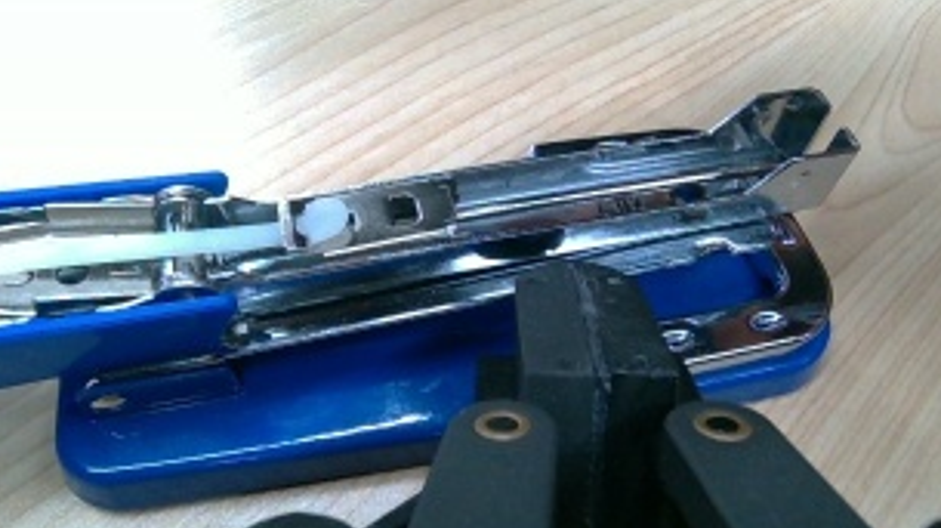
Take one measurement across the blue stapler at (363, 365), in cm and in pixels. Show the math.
Physical size: about 4.3 cm
Opposite edges: (342, 193), (376, 469)
Size in the image = sqrt((376 - 342)^2 + (469 - 193)^2) = 278 px
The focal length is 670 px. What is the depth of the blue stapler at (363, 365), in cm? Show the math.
Distance from the camera = focal length * physical size / size in the image = 670 * 4.3 / 278 = 10.4 cm
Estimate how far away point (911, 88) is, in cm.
18.6
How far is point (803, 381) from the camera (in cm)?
12.4
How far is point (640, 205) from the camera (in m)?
0.111
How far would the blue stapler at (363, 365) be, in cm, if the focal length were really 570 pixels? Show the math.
Distance from the camera = focal length * physical size / size in the image = 570 * 4.3 / 278 = 8.8 cm
